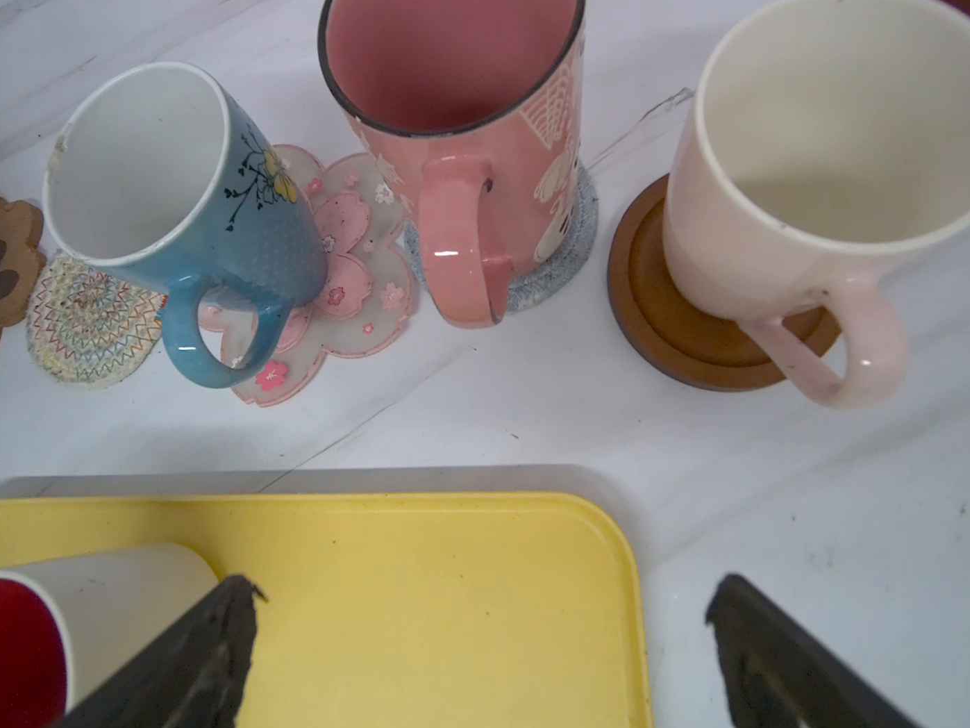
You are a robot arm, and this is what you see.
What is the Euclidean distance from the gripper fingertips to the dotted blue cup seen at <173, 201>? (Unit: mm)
About 232 mm
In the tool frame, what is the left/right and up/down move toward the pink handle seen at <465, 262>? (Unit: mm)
Left by 2 mm; up by 44 mm
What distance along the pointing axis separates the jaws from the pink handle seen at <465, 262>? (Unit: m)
About 0.071 m
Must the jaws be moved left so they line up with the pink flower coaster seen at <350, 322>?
Yes
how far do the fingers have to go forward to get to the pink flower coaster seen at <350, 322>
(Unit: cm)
About 17.5 cm
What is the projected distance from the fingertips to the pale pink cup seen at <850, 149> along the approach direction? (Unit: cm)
About 12.0 cm
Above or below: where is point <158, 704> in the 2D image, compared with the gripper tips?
Below
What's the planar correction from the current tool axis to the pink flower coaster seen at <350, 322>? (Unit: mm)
Left by 68 mm; down by 23 mm
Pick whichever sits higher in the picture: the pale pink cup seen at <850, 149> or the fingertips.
The pale pink cup seen at <850, 149>
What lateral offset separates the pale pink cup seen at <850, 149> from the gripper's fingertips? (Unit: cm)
Right by 14.0 cm
